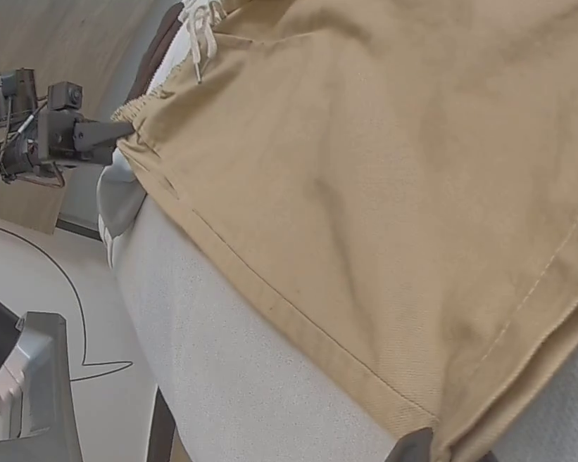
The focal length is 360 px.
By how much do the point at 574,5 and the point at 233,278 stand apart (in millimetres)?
198

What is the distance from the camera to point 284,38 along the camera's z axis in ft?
0.85

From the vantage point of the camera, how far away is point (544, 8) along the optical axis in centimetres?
9.4

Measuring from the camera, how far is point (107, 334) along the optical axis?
1181 mm

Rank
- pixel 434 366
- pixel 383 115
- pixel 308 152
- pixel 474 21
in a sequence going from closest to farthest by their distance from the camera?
1. pixel 434 366
2. pixel 474 21
3. pixel 383 115
4. pixel 308 152

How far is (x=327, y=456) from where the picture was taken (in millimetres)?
131

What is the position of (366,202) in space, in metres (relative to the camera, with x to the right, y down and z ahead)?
(0.029, -0.011, 0.141)

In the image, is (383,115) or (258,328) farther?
(258,328)

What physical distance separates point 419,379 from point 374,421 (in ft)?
0.10

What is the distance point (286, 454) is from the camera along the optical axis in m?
0.15

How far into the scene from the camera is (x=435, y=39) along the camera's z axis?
135mm

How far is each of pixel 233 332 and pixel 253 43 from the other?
8.82 inches

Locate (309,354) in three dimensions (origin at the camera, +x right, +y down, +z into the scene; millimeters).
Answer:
(6, 50, 146)

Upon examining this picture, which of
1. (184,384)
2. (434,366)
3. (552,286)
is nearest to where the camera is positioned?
(552,286)

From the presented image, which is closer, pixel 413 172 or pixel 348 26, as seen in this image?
pixel 413 172

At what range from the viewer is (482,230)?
3.83 inches

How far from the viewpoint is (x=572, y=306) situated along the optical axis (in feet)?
0.21

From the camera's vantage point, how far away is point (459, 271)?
0.10 meters

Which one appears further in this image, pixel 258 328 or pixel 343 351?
pixel 258 328

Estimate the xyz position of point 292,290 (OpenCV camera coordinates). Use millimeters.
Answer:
(1, 26, 162)

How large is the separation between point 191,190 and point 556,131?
0.24 m

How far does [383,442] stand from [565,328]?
76 millimetres

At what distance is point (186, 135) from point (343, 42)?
183mm
